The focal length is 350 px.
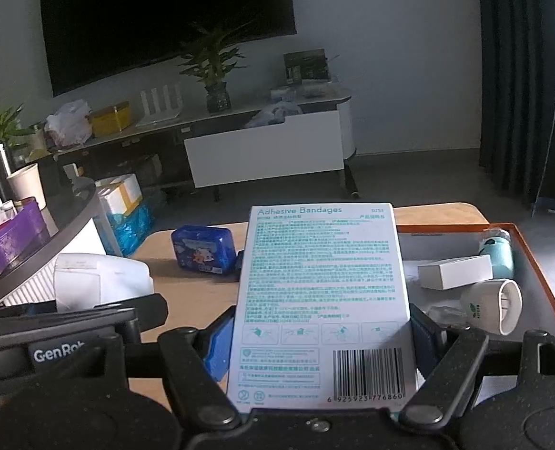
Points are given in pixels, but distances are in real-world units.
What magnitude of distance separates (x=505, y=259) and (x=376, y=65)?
1.428 m

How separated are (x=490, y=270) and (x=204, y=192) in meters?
1.616

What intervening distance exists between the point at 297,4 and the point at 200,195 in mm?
1046

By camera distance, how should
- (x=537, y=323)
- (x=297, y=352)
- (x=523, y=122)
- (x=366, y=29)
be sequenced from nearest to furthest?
(x=297, y=352) → (x=537, y=323) → (x=523, y=122) → (x=366, y=29)

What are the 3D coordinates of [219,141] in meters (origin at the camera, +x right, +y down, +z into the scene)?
(-0.223, -0.315, 1.314)

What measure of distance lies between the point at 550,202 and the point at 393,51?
3.195ft

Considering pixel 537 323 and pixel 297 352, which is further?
pixel 537 323

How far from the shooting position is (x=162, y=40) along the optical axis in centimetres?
147.8

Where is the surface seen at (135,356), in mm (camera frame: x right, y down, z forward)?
(-39, 35, 85)

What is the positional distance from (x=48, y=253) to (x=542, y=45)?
1.527 m

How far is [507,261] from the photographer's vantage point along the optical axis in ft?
1.057

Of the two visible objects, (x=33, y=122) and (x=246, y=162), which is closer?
(x=246, y=162)

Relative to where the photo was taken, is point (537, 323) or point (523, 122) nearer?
point (537, 323)

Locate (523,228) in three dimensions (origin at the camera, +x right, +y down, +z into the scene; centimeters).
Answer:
(86.9, 1.0, 104.5)

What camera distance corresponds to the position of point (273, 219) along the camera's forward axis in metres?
0.131

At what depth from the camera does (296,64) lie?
4.896 ft

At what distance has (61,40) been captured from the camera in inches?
57.71

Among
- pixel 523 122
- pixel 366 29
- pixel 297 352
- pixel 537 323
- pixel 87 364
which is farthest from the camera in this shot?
pixel 366 29

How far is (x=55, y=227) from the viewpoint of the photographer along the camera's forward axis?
61.1cm

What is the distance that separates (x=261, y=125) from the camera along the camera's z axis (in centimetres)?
128.1

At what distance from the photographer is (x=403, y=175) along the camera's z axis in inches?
61.92

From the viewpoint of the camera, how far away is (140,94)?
5.372ft

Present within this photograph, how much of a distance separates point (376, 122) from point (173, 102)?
101.0cm
